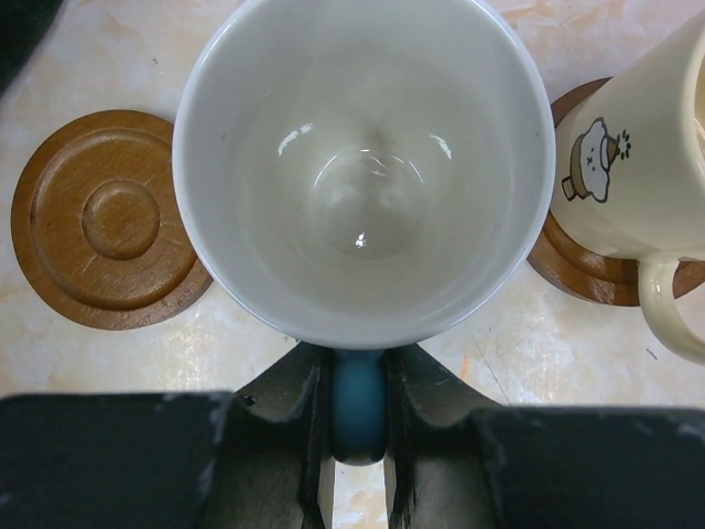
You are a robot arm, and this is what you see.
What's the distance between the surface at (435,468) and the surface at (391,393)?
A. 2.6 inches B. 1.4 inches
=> B
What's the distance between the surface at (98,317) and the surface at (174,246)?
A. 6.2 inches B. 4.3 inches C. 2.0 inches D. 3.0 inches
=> C
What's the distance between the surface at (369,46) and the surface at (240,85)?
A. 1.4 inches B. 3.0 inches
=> A
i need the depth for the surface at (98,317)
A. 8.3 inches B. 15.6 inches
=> A
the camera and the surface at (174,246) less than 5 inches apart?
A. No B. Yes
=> A
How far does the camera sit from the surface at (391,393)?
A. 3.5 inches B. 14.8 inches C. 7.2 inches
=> A
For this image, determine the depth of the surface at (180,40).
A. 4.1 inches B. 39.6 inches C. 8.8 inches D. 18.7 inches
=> C
